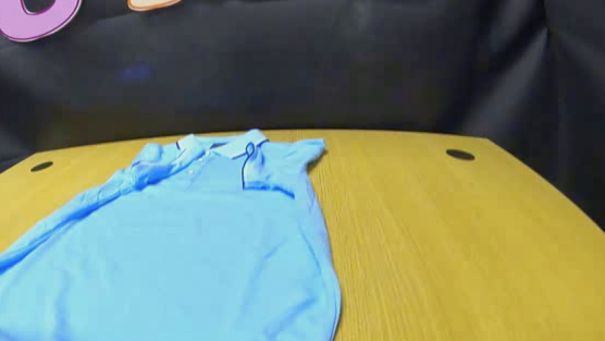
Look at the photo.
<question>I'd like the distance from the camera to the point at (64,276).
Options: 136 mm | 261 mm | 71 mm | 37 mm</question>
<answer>261 mm</answer>
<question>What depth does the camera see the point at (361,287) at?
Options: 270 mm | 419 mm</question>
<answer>270 mm</answer>
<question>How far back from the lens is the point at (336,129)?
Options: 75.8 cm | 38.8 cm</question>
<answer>75.8 cm</answer>
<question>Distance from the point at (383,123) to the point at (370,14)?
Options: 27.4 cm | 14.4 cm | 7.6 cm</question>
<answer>27.4 cm</answer>
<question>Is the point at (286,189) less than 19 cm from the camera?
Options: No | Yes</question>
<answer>No</answer>
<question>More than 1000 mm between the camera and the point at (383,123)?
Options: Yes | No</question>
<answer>No</answer>
